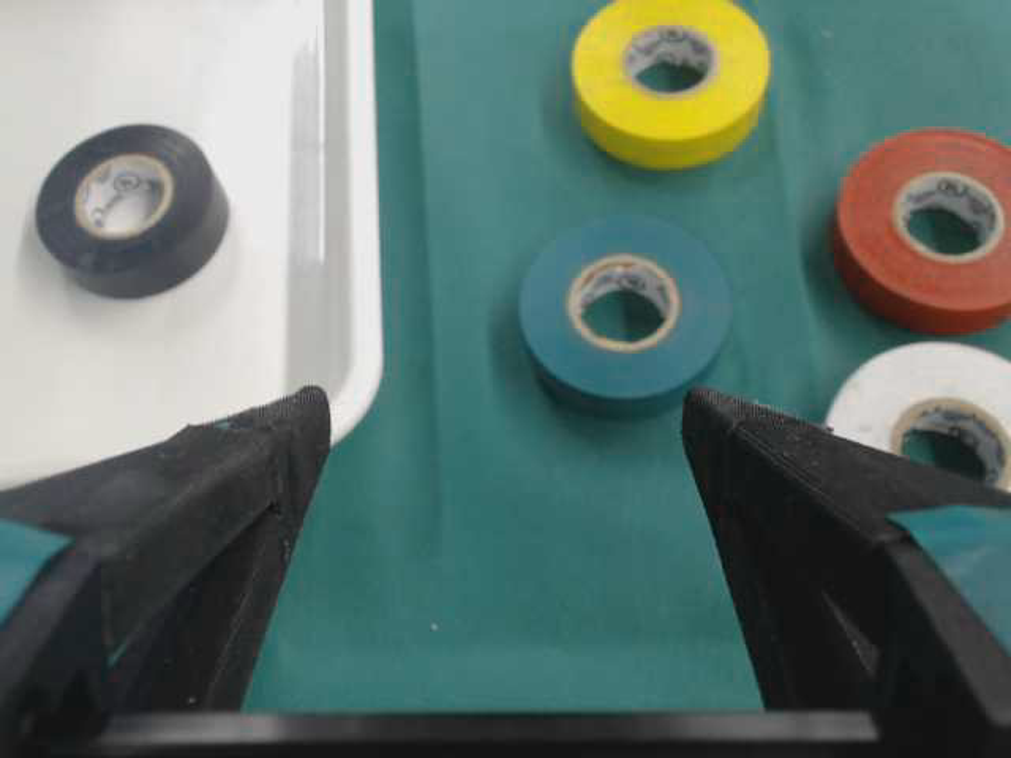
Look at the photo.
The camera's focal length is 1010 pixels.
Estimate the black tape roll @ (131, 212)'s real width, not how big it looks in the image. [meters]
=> 0.064
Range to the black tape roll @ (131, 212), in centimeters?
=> 39.0
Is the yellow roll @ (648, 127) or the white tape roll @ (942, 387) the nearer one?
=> white tape roll
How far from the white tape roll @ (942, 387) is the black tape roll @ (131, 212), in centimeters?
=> 29.9
